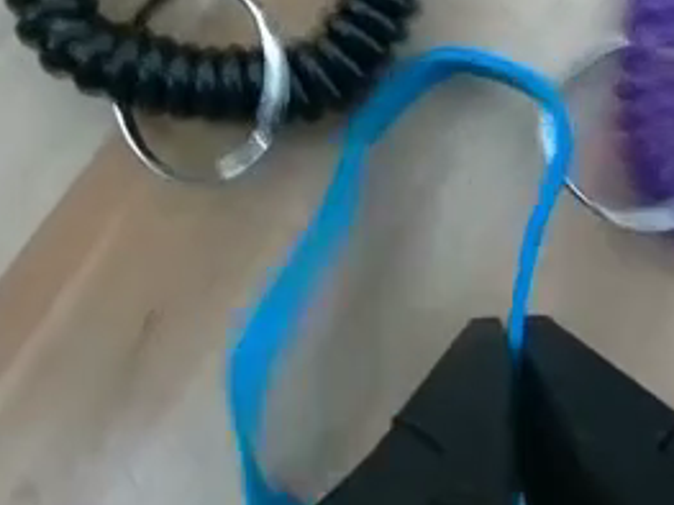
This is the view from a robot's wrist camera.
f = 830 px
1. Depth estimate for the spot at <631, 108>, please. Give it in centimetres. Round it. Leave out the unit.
10
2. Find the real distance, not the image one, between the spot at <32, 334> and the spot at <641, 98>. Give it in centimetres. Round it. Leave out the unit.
8
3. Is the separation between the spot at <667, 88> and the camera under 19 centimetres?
Yes
